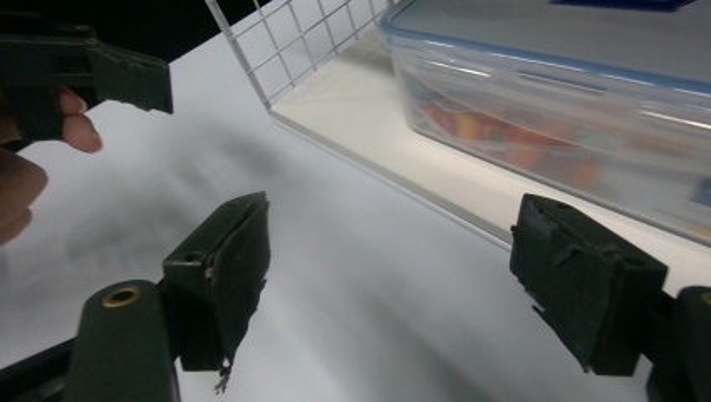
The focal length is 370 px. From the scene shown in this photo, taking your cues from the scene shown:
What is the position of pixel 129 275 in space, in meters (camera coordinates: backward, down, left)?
(-0.228, 0.047, 0.141)

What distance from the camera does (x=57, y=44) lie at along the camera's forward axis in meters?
0.157

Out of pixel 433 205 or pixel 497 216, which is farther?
pixel 433 205

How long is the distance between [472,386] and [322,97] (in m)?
0.212

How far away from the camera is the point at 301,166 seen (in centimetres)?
25.3

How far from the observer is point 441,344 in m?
0.156

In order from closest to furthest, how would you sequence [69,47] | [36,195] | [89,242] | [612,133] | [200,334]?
[200,334], [612,133], [69,47], [36,195], [89,242]

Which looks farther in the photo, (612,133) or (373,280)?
(373,280)

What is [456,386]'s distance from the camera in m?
0.144

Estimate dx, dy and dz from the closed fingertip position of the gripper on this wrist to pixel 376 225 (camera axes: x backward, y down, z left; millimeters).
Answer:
(-93, 7, -3)

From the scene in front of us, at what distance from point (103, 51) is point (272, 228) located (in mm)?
122

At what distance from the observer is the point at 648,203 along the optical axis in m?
0.143

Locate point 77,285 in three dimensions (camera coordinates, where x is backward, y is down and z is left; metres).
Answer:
(-0.233, 0.055, 0.179)

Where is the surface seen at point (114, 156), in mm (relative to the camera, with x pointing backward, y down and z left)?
(-325, -40, 216)

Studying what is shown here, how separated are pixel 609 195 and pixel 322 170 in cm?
16.0

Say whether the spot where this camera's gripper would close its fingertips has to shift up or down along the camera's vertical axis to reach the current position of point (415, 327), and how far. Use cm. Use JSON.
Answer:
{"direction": "down", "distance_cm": 5.0}

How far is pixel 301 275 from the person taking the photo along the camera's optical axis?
0.644 feet

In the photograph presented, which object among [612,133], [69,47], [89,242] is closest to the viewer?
[612,133]

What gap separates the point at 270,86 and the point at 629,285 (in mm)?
318

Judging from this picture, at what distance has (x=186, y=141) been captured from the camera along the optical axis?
0.311 meters

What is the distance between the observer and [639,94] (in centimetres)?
11.0

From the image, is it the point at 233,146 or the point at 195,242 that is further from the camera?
the point at 233,146

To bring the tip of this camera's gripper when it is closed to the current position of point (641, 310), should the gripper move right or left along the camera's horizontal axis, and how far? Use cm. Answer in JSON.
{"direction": "right", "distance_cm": 4.5}

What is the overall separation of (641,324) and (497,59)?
0.104 metres

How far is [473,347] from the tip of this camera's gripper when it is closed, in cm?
7.9

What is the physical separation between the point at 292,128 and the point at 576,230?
231mm

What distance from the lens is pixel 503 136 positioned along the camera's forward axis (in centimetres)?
16.9
